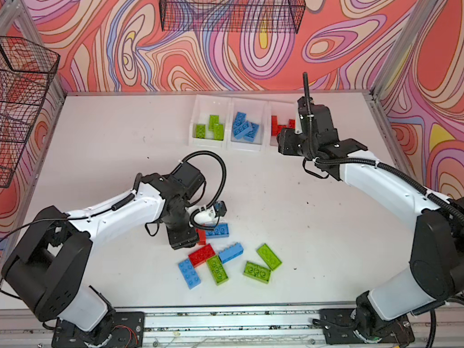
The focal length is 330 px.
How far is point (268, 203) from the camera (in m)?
0.96
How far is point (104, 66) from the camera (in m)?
1.19
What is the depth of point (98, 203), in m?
0.53
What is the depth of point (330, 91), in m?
1.30
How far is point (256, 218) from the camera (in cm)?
92.2
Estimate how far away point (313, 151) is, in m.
0.67
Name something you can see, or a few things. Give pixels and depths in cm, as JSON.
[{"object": "green lego", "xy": [215, 126], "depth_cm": 111.8}, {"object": "green lego", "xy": [218, 130], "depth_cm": 111.2}]
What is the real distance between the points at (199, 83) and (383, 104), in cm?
71.1
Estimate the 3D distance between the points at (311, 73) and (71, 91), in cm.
91.5
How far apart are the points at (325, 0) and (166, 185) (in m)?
0.77
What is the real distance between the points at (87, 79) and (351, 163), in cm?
98.1
